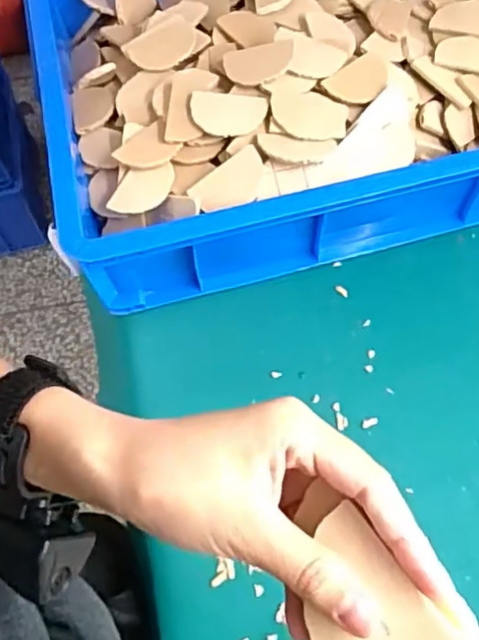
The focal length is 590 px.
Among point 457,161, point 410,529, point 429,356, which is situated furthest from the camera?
point 429,356

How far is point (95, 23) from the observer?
2.151 ft

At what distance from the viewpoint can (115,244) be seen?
47.5 centimetres

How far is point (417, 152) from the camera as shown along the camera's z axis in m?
0.525

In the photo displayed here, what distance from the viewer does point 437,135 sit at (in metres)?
0.561

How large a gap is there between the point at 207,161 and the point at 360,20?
0.262 meters

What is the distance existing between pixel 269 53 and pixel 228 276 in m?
0.214

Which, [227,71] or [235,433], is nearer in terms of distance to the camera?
[235,433]

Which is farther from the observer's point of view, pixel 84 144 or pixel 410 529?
pixel 84 144

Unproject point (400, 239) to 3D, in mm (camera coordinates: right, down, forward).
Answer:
(167, -85, 598)

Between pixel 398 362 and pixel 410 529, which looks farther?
pixel 398 362

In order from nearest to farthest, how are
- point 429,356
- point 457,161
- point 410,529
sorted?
point 410,529 < point 457,161 < point 429,356

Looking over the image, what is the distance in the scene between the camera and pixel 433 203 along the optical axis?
0.593 m

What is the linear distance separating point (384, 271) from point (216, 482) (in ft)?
1.329

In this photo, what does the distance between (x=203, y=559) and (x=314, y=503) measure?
0.880ft

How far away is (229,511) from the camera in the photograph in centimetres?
22.9

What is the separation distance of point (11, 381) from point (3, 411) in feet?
0.048

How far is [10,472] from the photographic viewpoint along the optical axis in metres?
0.268

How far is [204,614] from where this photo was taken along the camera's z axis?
472 mm

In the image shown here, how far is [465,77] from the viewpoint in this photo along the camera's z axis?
0.569m

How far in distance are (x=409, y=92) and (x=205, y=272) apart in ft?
0.874

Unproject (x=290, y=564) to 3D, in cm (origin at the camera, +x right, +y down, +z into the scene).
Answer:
(1.9, 8.5, 22.2)

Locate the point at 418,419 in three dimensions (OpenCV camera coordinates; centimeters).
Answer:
(16.0, 8.6, 53.1)
